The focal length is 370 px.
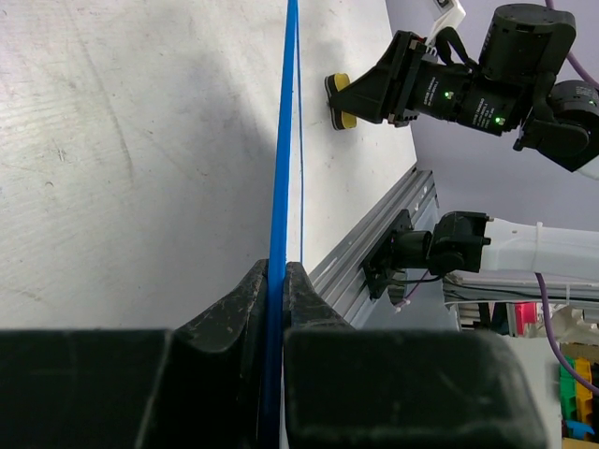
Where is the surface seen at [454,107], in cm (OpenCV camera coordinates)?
(17.6, -13.1, 39.7)

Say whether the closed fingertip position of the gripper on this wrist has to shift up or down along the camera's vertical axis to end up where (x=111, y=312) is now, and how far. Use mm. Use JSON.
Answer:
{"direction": "down", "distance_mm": 40}

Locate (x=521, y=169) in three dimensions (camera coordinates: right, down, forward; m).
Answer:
(0.460, -0.117, 0.731)

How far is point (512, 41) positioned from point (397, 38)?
0.382ft

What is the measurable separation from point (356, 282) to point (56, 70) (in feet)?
1.38

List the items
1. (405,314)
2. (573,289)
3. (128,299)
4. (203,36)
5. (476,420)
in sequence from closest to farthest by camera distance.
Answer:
(476,420), (128,299), (203,36), (405,314), (573,289)

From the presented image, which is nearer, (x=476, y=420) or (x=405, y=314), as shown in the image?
(x=476, y=420)

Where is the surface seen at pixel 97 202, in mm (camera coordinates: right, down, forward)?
(-128, -17, 240)

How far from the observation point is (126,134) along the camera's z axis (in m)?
0.26

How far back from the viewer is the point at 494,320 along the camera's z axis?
1.62m

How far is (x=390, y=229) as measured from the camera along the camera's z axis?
61.4 centimetres

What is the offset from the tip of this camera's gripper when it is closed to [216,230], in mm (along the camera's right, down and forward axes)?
(-61, -15, 171)

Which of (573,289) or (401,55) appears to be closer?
(401,55)

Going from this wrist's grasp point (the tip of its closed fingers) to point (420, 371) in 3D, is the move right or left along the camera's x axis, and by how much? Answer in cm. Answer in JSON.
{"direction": "right", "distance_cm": 1.6}

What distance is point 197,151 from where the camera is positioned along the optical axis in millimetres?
306

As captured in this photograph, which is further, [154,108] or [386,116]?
[386,116]

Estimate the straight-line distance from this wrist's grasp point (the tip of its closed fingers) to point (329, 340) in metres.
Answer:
0.12

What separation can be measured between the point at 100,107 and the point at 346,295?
1.215 ft

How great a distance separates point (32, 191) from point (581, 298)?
0.94 m

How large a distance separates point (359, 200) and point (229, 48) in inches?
11.25

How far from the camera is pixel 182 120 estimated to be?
0.969 feet

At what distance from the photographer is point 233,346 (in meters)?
0.06

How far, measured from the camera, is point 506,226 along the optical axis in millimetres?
509

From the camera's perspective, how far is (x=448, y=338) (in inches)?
1.29

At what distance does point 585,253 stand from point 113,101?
0.55 metres

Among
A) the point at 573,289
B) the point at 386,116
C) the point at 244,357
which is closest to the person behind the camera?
the point at 244,357

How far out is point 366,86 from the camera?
43.8 cm
